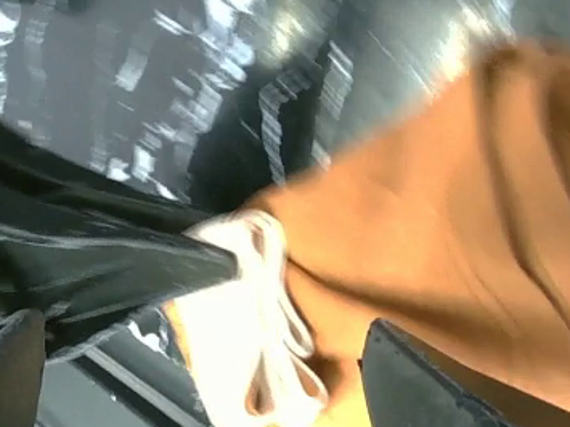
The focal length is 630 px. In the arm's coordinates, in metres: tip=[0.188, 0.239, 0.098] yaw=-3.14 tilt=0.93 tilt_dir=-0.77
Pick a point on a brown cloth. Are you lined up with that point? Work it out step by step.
Brown cloth: at (490, 227)
Where the gripper would land if lowered straight down: (351, 267)
Error right in the image ≈ 0.041 m
Error up in the image ≈ 0.020 m
Image right, in the arm's axes = (cos(yaw), sin(yaw)) = (cos(-3.14), sin(-3.14)) = (-1.000, -0.002)
Image up, in the arm's axes = (-sin(yaw), cos(yaw)) = (0.002, -1.000)
Move = error right × image right + error up × image up = 0.041 × (-1.000, -0.002) + 0.020 × (0.002, -1.000) = (-0.041, -0.020) m
Target = tip + move = (0.188, 0.239) + (-0.041, -0.020) = (0.147, 0.219) m
Distance to move = √((-0.041)² + (-0.020)²) = 0.046 m
Lined up (within 0.02 m)? 0.046 ≥ 0.02, so no
